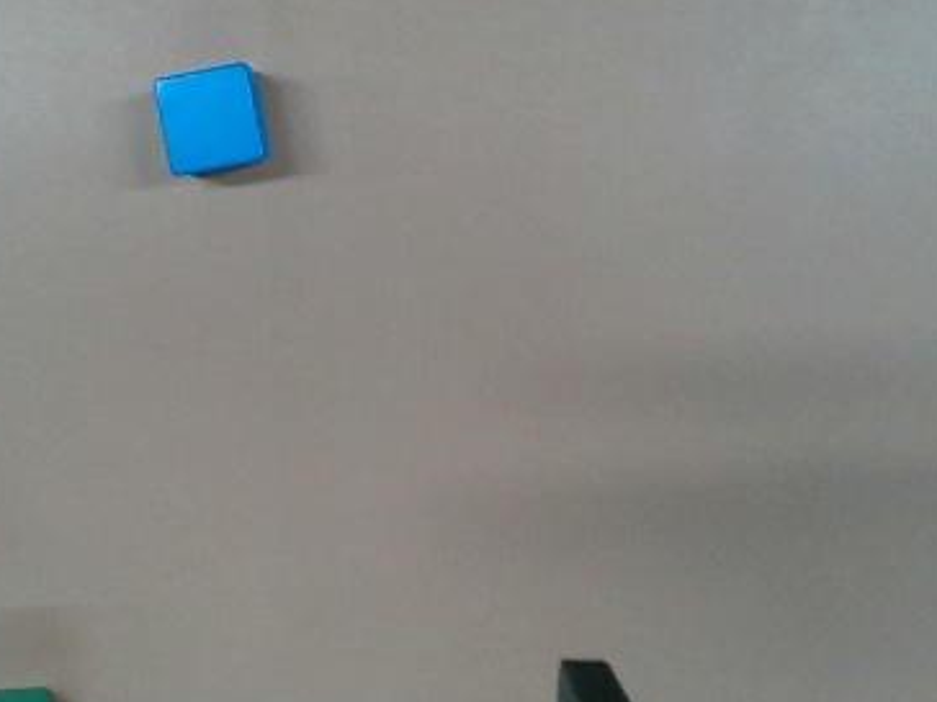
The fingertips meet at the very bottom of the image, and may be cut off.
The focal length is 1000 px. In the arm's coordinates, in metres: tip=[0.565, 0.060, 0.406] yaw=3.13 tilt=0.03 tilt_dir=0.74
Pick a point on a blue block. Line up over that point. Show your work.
Blue block: pixel (212, 114)
Going straight down, the gripper lands at: (330, 330)
Gap right in the image ≈ -0.057 m
Gap up in the image ≈ 0.118 m
Image right, in the arm's axes = (cos(yaw), sin(yaw)) = (cos(3.13), sin(3.13)) = (-1.000, 0.012)
Image up, in the arm's axes = (-sin(yaw), cos(yaw)) = (-0.012, -1.000)
Move = gap right * image right + gap up * image up = -0.057 * (-1.000, 0.012) + 0.118 * (-0.012, -1.000) = (0.056, -0.119) m
Goal = tip + move = (0.565, 0.060) + (0.056, -0.119) = (0.621, -0.059) m
Length of the move = sqrt(0.056^2 + (-0.119)^2) = 0.132 m
Lined up before the move (within 0.02 m)? 0.132 >= 0.02, so no
